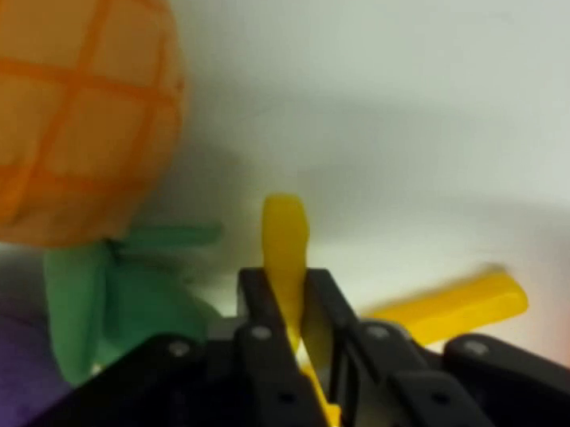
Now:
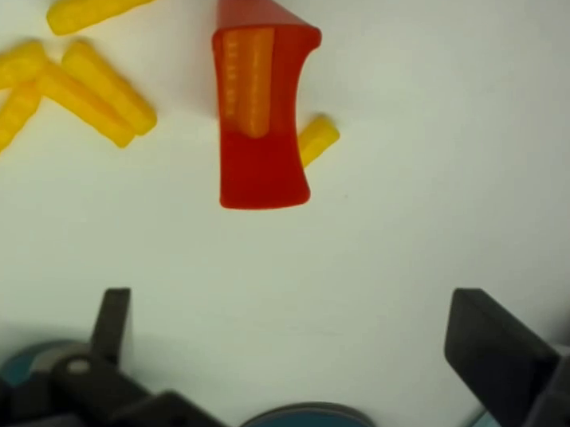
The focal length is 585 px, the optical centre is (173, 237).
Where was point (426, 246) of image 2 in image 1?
out of view
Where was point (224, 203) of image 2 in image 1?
out of view
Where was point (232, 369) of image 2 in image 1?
out of view
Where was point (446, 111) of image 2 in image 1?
out of view
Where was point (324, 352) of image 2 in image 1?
out of view
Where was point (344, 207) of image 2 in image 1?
out of view
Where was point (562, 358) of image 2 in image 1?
on the gripper
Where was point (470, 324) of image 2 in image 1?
on the gripper
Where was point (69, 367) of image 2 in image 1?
on the gripper
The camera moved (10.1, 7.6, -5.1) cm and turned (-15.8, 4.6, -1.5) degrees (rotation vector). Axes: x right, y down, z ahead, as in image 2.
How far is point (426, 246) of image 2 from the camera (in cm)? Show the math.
Same point in image 1: out of view, so can't triangulate
Depth by eye ≈ 34.3 cm
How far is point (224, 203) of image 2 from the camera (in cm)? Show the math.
Same point in image 1: out of view, so can't triangulate
Depth by eye ≈ 24.6 cm
